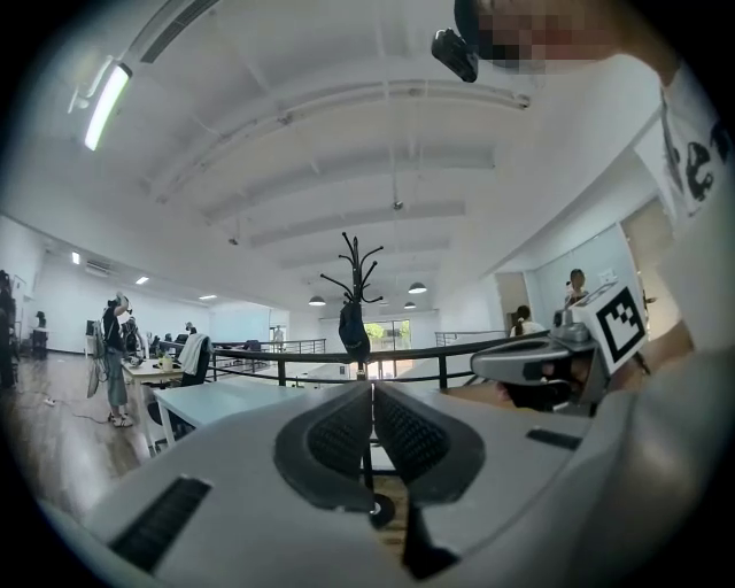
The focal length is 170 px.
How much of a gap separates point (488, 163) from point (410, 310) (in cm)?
609.5

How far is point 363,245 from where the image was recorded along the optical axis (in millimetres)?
4783

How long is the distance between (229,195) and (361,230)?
2.981m

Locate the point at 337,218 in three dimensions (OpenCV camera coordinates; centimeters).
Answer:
(-74.6, -178.5, 378.5)

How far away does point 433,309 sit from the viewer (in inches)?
290.37

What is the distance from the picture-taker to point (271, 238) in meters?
4.092

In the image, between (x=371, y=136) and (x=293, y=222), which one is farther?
(x=293, y=222)

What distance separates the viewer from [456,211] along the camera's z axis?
11.723 feet

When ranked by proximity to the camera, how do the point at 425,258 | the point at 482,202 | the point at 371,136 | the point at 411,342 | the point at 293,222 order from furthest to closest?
the point at 411,342 > the point at 425,258 > the point at 293,222 > the point at 482,202 > the point at 371,136

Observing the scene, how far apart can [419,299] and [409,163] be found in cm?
589.3

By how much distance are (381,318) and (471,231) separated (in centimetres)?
501.4

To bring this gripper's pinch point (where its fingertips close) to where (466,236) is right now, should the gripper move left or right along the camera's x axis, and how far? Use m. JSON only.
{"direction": "right", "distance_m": 2.483}

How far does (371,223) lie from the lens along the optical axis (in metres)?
3.849

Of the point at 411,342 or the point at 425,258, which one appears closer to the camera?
the point at 425,258

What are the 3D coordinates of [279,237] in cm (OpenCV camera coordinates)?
(-232.2, -152.0, 407.9)

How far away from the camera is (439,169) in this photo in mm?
2344

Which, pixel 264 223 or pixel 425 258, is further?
pixel 425 258

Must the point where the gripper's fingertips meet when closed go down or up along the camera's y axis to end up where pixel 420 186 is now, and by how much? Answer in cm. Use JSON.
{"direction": "up", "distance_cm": 212.9}

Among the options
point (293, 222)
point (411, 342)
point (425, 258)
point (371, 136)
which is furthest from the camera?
point (411, 342)

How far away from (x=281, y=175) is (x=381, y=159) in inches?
65.78

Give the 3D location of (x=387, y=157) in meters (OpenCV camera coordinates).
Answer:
(0.288, -2.180, 2.309)

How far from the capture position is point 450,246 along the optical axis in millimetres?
4875

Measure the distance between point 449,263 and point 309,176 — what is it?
4.714m

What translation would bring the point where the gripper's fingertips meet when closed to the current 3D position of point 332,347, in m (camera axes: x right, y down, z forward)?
(-1.584, 2.168, 7.058)

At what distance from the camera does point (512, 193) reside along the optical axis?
2.036m

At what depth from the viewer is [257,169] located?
7.030ft

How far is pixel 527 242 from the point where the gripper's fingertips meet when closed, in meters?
3.337
